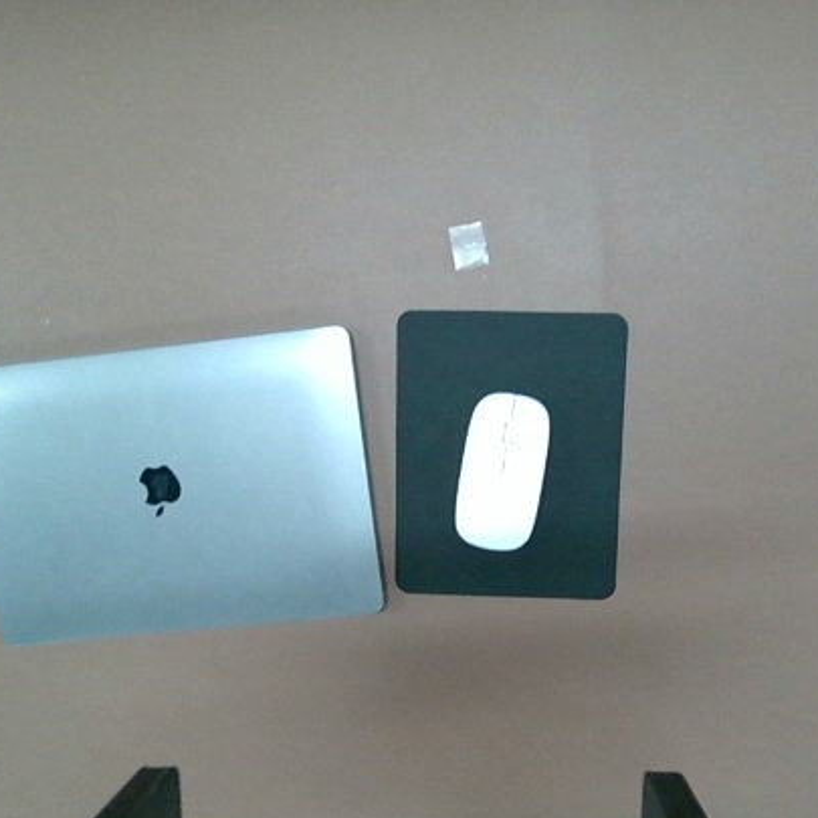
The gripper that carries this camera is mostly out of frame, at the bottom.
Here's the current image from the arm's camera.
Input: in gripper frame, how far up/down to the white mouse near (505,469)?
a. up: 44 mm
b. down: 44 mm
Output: a
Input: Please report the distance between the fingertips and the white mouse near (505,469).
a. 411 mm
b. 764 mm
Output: a
